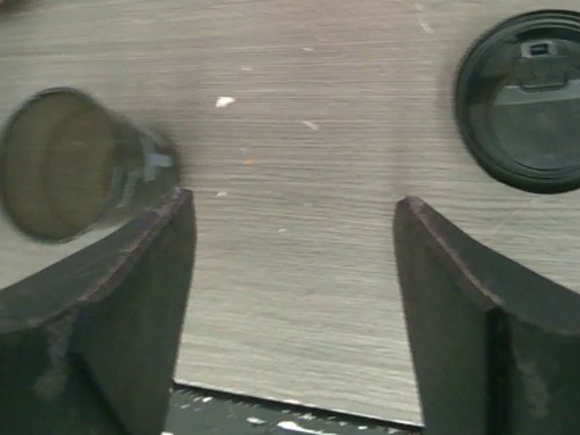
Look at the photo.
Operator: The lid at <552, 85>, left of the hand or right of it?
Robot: Right, I think.
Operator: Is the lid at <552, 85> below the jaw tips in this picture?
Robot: No.
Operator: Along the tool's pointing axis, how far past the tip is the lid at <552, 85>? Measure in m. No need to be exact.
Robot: Approximately 0.13 m.
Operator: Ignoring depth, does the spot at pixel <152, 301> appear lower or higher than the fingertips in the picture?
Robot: In the picture, the spot at pixel <152, 301> appears lower than the fingertips.
